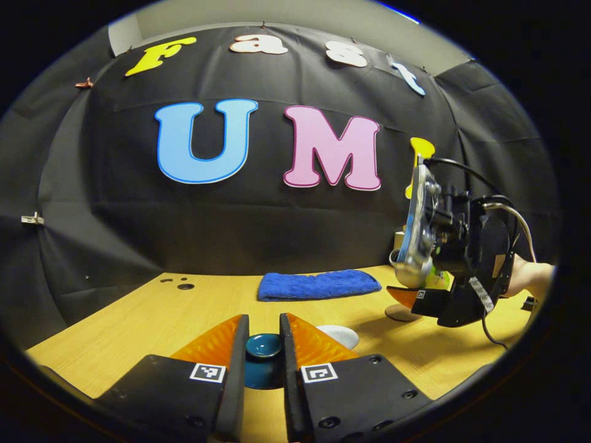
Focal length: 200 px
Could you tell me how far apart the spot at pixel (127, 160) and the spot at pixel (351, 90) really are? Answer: 0.904m
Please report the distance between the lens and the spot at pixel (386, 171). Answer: 0.706m
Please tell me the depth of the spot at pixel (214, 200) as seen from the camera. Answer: 0.552m
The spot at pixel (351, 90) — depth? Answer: 0.632m
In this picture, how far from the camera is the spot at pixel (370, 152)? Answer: 0.672m
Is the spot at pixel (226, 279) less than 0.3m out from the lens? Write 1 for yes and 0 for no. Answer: 0
